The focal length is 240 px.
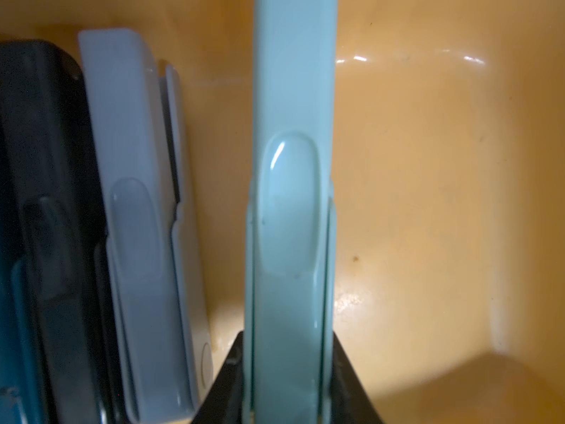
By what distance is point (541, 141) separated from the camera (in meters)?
0.119

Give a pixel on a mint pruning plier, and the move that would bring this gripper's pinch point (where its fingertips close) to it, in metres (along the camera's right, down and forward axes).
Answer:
(294, 184), offset (0.000, -0.056, -0.032)

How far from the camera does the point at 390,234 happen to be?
130 millimetres

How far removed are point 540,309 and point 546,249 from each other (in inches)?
1.27

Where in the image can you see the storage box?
[472,220]

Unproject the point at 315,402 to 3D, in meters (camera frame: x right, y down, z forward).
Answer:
(0.010, 0.053, 0.071)

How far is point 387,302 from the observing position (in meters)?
0.134

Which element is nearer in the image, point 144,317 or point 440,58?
point 144,317

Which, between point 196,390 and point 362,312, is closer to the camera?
point 196,390

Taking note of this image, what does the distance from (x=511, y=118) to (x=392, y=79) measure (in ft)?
0.235

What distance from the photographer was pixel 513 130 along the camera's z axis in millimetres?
127

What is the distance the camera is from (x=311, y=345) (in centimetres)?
6.9

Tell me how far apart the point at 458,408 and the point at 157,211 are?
0.196m

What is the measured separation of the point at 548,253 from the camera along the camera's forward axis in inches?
4.83

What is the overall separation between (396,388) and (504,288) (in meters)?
0.084

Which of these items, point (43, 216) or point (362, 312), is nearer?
point (43, 216)

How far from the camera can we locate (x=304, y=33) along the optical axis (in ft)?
0.195

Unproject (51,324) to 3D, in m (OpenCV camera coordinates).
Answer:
(-0.081, 0.037, 0.087)

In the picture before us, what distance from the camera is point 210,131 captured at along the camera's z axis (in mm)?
122
